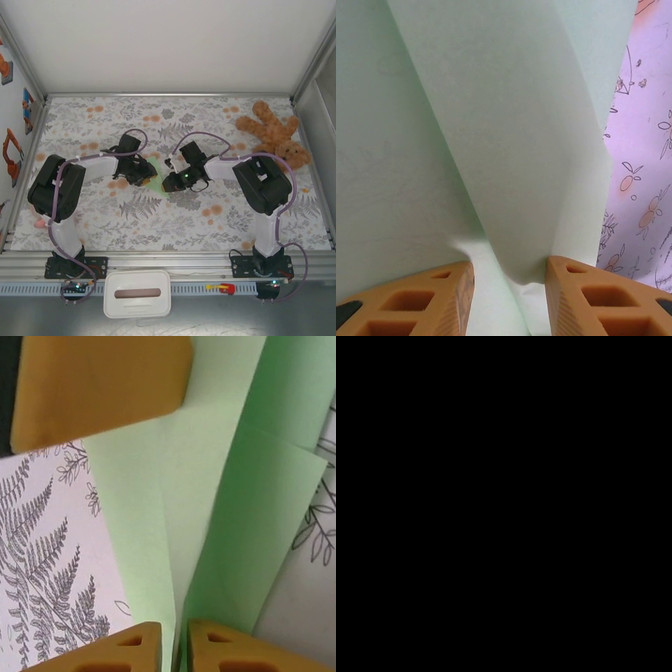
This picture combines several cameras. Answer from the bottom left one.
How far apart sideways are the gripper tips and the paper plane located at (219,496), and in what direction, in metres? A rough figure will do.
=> right: 0.01 m
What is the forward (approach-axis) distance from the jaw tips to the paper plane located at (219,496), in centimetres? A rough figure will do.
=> 1 cm
